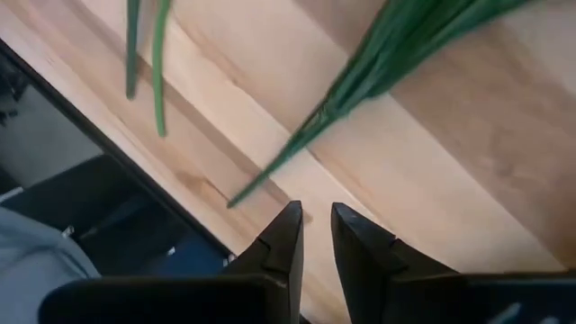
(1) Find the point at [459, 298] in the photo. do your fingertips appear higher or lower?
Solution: higher
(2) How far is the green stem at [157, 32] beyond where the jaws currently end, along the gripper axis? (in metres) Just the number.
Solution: 0.080
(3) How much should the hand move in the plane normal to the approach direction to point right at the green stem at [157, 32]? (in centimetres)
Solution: 8.7 to the left; 6.7 up
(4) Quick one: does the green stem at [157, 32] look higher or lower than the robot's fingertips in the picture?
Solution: higher
